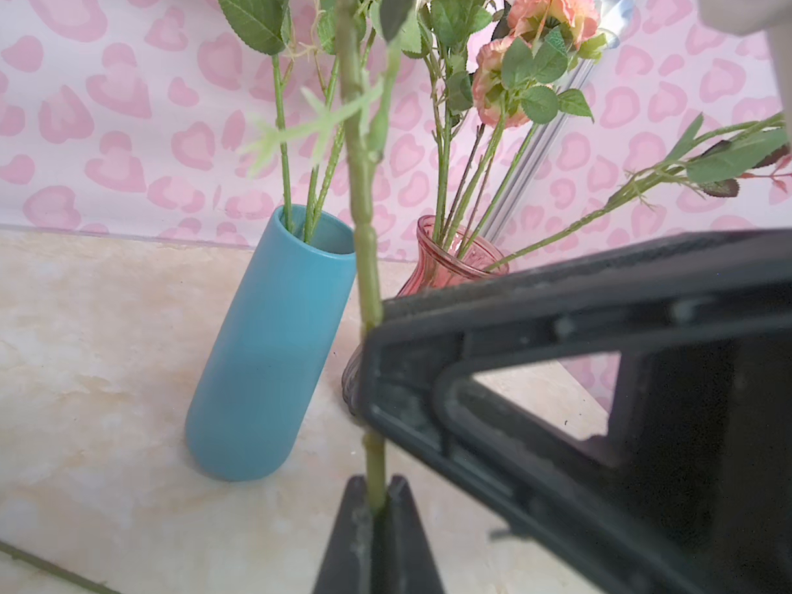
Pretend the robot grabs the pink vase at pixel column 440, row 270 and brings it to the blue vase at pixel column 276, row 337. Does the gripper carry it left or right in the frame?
left
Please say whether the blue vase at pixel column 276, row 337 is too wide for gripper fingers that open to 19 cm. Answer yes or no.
no
